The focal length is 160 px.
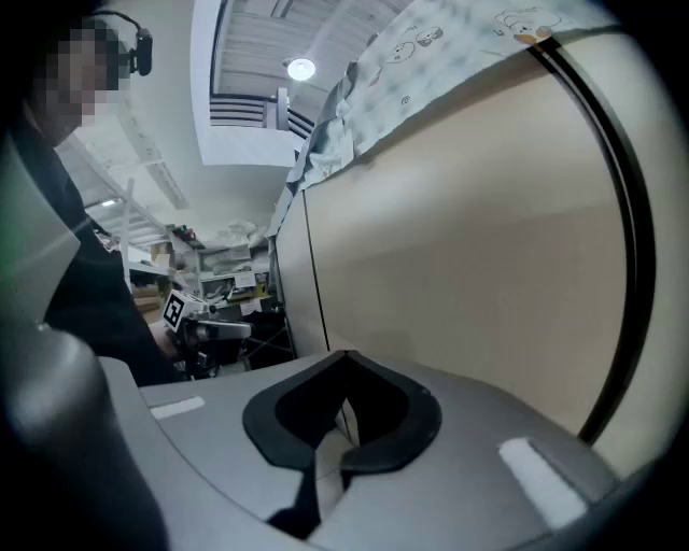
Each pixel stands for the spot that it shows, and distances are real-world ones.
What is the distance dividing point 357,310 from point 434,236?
31.8 centimetres

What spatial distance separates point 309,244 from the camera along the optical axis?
0.746m

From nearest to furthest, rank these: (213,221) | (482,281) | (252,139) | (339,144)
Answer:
(482,281) < (339,144) < (252,139) < (213,221)

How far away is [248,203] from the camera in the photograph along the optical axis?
205.5 cm

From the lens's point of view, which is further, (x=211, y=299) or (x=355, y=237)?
(x=211, y=299)

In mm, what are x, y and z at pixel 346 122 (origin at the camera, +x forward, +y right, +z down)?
(358, 0, -425)

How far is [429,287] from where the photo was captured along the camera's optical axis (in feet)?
0.917

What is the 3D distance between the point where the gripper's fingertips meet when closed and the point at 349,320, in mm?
453

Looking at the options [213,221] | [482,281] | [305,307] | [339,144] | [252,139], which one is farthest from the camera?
[213,221]

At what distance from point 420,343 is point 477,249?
0.714 feet

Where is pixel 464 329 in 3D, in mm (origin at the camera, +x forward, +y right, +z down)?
(227, 197, 94)

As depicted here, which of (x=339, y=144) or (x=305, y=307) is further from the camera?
(x=305, y=307)

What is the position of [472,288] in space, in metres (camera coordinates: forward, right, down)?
(0.212, 0.193, 0.024)

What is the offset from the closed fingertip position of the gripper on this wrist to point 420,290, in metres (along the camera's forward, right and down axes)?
(0.190, 0.150, -0.020)

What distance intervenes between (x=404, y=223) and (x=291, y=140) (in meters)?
2.216

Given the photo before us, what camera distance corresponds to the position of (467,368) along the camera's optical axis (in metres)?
0.220

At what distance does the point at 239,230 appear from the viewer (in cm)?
200.7

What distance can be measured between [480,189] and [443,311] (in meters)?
0.205

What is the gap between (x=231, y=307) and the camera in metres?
2.038

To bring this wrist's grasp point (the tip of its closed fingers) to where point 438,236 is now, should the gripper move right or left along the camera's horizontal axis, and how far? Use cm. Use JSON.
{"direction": "right", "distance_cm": 16.3}

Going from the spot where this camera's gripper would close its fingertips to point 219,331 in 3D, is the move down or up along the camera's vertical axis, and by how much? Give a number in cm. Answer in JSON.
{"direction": "down", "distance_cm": 4.8}

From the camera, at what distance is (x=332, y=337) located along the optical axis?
2.280 feet

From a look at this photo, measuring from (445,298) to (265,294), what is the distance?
8.112 feet

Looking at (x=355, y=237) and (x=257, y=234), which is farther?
(x=257, y=234)

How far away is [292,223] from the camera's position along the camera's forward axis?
0.919 meters

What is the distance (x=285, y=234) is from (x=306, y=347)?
806 millimetres

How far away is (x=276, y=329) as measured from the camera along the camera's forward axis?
142.0 centimetres
